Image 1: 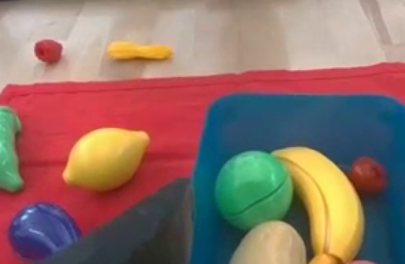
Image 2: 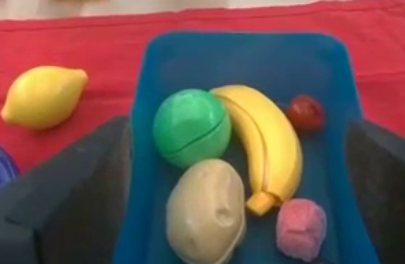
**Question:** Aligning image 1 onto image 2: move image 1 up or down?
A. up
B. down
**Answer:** A.

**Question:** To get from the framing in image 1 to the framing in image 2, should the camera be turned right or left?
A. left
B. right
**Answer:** B.

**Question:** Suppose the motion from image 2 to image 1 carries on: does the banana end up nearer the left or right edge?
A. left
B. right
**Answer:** B.

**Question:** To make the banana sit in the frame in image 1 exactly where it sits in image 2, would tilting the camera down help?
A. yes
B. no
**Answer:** A.

